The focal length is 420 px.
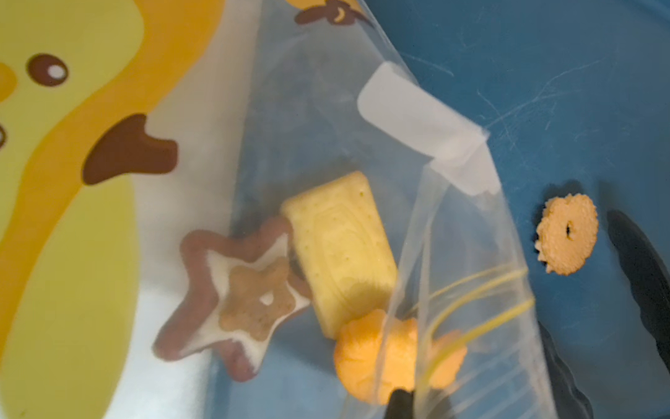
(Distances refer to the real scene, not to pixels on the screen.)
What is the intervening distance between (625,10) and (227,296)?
24.9cm

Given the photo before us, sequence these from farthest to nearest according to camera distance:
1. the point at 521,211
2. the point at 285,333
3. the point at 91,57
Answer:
the point at 521,211
the point at 285,333
the point at 91,57

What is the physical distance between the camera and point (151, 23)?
0.445 feet

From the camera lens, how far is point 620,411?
9.57 inches

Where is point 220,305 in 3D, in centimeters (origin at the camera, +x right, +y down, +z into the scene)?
(-3.5, 2.8, 14.7)

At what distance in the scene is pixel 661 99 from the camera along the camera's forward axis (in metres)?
0.22

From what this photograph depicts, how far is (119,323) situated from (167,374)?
2.1 cm

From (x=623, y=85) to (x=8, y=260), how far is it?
27.7 cm

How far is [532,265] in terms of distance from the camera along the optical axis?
205mm

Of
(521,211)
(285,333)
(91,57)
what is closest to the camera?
(91,57)

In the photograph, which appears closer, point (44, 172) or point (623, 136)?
point (44, 172)

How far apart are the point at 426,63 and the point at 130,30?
4.23 inches

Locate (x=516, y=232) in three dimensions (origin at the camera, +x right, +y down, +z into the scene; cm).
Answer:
(9.2, 1.1, 19.7)

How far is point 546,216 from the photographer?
203mm

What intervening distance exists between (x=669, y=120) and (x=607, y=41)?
2.94 inches

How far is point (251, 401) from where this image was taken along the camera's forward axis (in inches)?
6.22

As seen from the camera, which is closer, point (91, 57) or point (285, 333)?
point (91, 57)

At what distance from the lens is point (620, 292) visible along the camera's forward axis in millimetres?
230

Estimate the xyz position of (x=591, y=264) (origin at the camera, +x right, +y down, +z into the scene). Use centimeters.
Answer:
(14.8, 3.1, 21.9)

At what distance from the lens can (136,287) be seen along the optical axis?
143mm

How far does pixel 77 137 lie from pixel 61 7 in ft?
0.11

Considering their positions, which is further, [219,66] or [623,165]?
[623,165]

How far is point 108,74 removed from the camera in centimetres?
13.3
